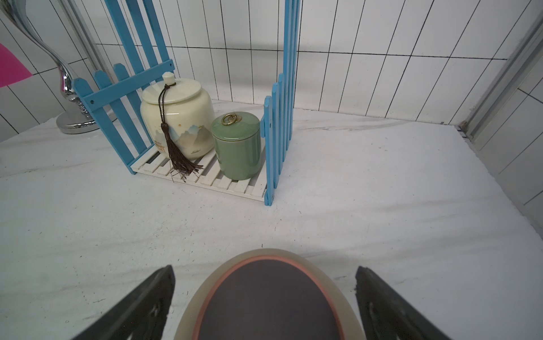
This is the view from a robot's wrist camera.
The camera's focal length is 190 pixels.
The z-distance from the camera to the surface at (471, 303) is 21.6 centimeters.
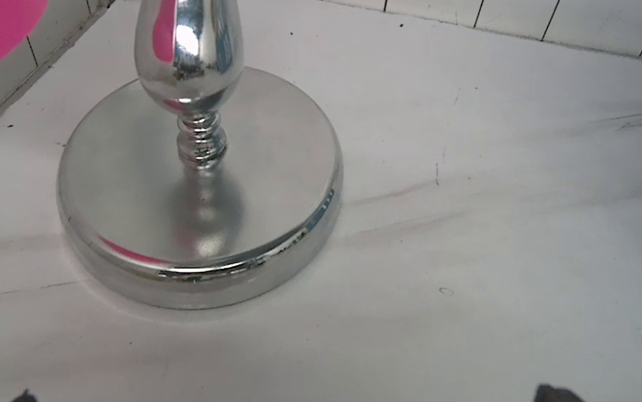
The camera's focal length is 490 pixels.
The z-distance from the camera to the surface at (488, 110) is 32.3 centimeters.
